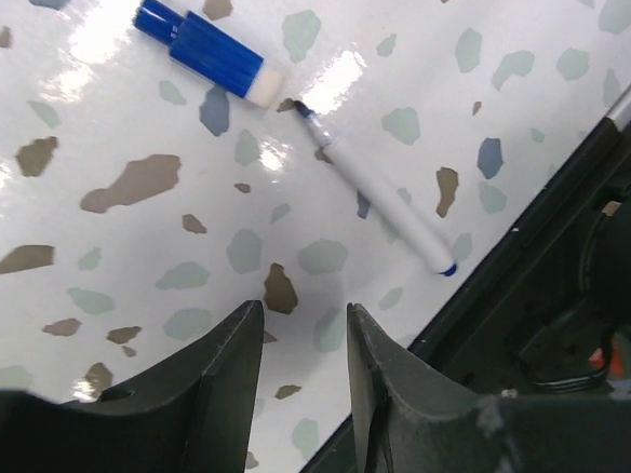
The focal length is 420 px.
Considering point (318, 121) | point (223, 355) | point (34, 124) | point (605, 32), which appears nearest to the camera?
point (223, 355)

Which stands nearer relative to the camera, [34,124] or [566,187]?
[34,124]

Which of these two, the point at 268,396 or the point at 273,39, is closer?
the point at 273,39

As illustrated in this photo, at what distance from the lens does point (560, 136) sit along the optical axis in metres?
0.169

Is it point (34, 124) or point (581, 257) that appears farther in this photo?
point (581, 257)

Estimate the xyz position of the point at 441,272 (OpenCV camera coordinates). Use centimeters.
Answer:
(5.2, 1.5, 17.1)

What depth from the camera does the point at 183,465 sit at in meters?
0.065

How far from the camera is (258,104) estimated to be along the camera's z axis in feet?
0.404

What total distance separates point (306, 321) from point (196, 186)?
0.064 meters

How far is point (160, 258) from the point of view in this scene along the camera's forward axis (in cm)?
13.7

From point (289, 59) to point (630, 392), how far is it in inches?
9.45

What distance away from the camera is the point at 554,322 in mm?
181

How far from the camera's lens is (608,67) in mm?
166

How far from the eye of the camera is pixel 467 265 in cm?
17.4

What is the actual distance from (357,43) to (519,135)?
7.5 cm

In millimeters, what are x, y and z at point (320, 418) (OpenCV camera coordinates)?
(2, 76, 175)

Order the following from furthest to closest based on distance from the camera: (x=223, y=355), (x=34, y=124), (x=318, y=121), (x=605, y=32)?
1. (x=605, y=32)
2. (x=318, y=121)
3. (x=34, y=124)
4. (x=223, y=355)

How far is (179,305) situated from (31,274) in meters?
0.044

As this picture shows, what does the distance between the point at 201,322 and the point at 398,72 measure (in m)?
0.109

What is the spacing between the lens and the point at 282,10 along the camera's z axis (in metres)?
0.127

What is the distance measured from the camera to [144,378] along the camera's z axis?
83mm

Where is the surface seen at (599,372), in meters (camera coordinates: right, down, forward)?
(0.133, 0.063, 0.191)

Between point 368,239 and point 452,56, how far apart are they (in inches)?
2.78
